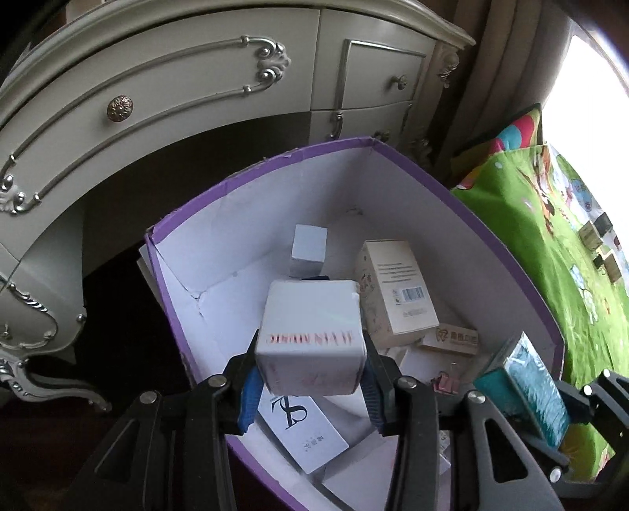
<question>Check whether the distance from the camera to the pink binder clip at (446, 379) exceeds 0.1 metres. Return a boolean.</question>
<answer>True</answer>
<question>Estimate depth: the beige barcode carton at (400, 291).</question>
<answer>0.208 metres or so.</answer>
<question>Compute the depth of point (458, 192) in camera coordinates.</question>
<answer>0.205 metres from the camera.</answer>
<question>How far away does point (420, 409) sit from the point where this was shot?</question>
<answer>About 0.062 metres from the camera.</answer>
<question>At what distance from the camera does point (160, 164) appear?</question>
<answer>Roughly 0.368 metres.</answer>
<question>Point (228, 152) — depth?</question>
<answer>Roughly 0.337 metres.</answer>
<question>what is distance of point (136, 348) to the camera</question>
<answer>I'd estimate 0.587 metres.</answer>
